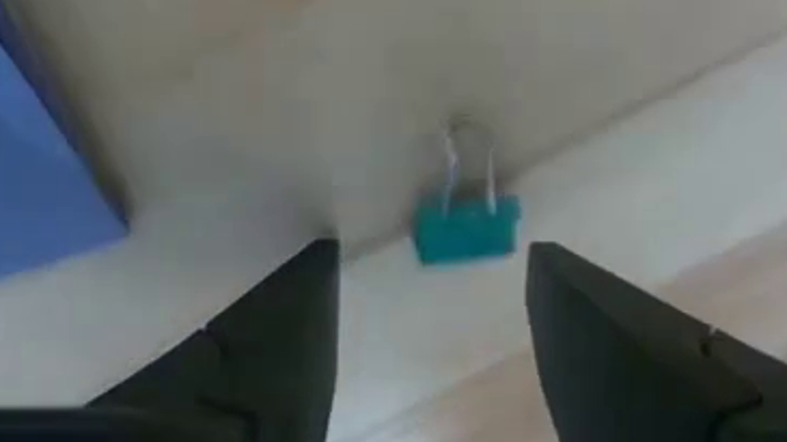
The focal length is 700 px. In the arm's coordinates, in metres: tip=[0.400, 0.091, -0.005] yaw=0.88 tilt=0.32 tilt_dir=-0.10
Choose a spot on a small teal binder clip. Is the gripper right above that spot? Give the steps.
Small teal binder clip: pixel (464, 229)
Going straight down, the gripper lands at: (434, 260)
Error right in the picture ≈ 0.005 m
Error up in the picture ≈ 0.005 m
Picture right, in the arm's axes = (cos(yaw), sin(yaw)) = (cos(0.88), sin(0.88)) = (0.637, 0.771)
Picture up, in the arm's axes = (-sin(yaw), cos(yaw)) = (-0.771, 0.637)
Move = error right * picture right + error up * picture up = 0.005 * (0.637, 0.771) + 0.005 * (-0.771, 0.637) = (-0.001, 0.007) m
Target = tip + move = (0.400, 0.091) + (-0.001, 0.007) = (0.399, 0.098) m
Length of the move = sqrt((-0.001)^2 + 0.007^2) = 0.007 m
Lined up (within 0.02 m)? 0.007 < 0.02, so yes
